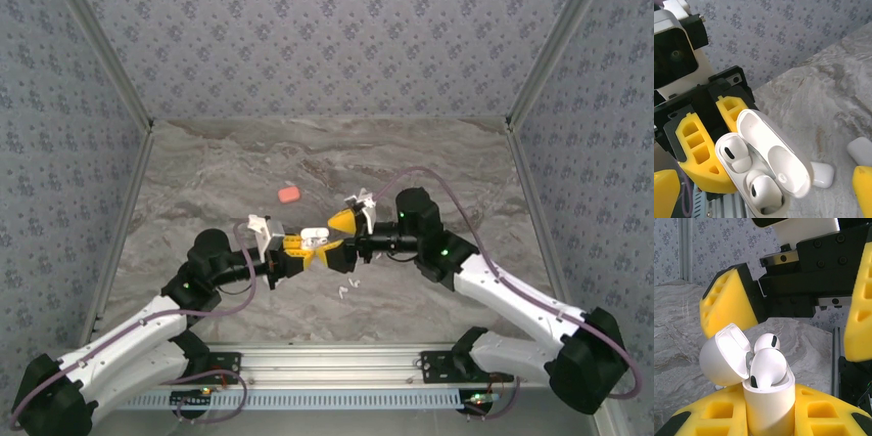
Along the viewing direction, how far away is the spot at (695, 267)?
84.6 cm
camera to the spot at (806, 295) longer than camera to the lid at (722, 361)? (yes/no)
yes
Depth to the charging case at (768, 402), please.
6.3 cm
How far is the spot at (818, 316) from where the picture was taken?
74.3 cm
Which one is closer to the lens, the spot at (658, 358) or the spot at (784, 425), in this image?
the spot at (784, 425)
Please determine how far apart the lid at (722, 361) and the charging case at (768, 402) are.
2.2 cm
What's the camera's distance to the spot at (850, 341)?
7.1 cm
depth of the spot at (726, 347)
6.9 cm
